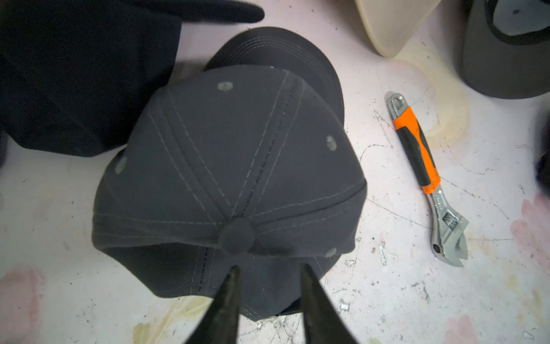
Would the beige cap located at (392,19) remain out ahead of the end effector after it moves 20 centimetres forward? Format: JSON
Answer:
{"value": true}
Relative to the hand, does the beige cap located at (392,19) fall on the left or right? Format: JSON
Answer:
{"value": "right"}
